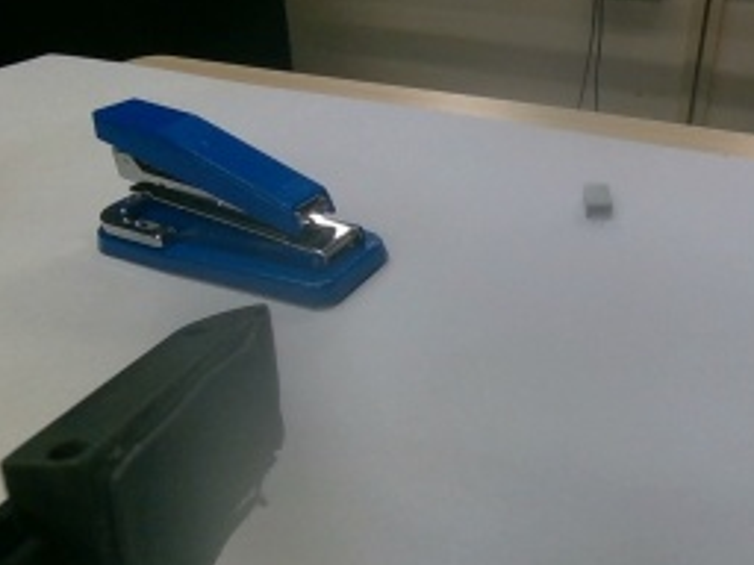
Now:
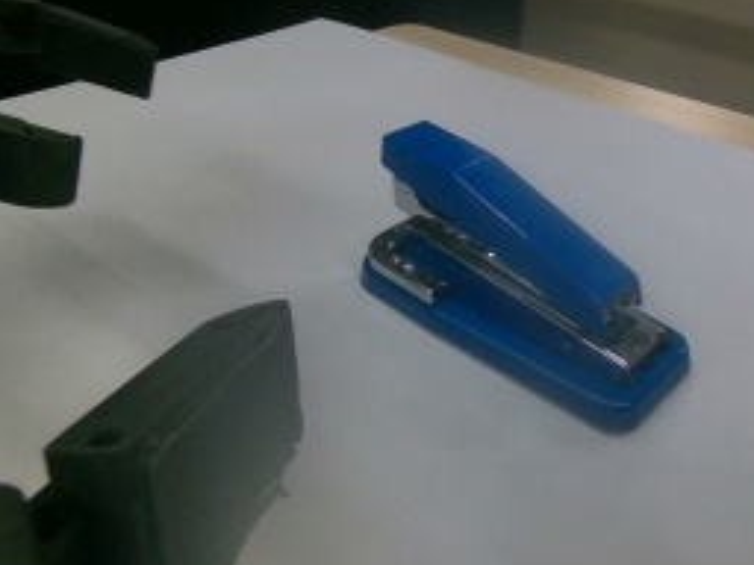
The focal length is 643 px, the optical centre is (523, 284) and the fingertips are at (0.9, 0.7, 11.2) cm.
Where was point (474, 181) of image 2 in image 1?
[180, 136]
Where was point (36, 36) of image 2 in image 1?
out of view
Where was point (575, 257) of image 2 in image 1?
[271, 179]
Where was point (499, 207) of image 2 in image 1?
[203, 153]
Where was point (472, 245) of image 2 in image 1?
[188, 191]
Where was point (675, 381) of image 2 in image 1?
[377, 265]
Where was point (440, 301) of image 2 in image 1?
[170, 244]
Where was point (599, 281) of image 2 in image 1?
[291, 193]
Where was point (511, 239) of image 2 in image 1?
[216, 175]
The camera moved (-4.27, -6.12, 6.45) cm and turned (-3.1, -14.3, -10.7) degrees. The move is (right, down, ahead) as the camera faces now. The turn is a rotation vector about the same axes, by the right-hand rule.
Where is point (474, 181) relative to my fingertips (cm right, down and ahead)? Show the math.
Match in image 1: (180, 136)
Lens distortion: small
With the camera's turn undone = (180, 136) rotated by (3.1, 14.3, 10.7) degrees = (394, 71)
Parallax in y = 71 − 181 = -110 px
Pixels from centre = 71 − 284 = -213 px
Depth = (focal length × move down − pixels from centre × move ahead) / parallax = (643 × (-6.12) − (-213) × 6.45) / (-110) = (-3935.16 − (-1373.85)) / (-110) = -2561.31 / (-110) = 23.3 cm
Right of the camera = (x − centre x) × depth / focal length = (474 − 523) × 23.3 / 643 = -1.8 cm
Down from the camera = (y − centre y) × depth / focal length = (181 − 284) × 23.3 / 643 = -3.7 cm
Offset = (right, down, depth) − fingertips = (-1.8, -3.7, 23.3) − (0.9, 0.7, 11.2) = (-2.7, -4.4, 12.1) cm
Between the fingers? no
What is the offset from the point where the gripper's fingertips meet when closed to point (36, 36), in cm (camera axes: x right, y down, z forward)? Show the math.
Match in image 1: out of view, so can't triangulate
Estimated depth ≈ 23.8 cm
Right of the camera ≈ -18.2 cm
Down from the camera ≈ -9.3 cm
Offset = (right, down, depth) − fingertips = (-18.2, -9.3, 23.8) − (0.9, 0.7, 11.2) = (-19.1, -10.0, 12.6) cm
Between the fingers? no
